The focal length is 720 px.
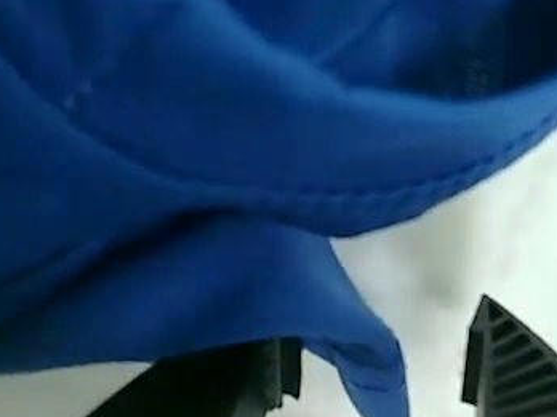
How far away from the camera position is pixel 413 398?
13.8 centimetres

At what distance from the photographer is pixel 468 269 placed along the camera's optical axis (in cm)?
12.7

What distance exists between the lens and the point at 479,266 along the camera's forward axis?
0.415 ft

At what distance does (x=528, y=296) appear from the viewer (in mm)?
128

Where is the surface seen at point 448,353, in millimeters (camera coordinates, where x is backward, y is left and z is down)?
(-133, -32, 27)

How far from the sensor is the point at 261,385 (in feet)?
0.386

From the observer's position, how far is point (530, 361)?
10.7cm

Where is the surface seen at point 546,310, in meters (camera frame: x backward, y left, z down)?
(-0.128, -0.049, 0.019)

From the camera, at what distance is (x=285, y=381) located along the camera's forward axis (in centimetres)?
12.6

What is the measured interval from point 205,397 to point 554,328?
6.6 cm

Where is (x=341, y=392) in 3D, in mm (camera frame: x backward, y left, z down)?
(-139, -12, 36)

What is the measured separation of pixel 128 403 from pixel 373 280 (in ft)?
0.161

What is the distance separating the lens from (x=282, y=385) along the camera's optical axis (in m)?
0.126

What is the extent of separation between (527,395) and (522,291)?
0.102 ft

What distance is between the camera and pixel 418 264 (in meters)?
0.128
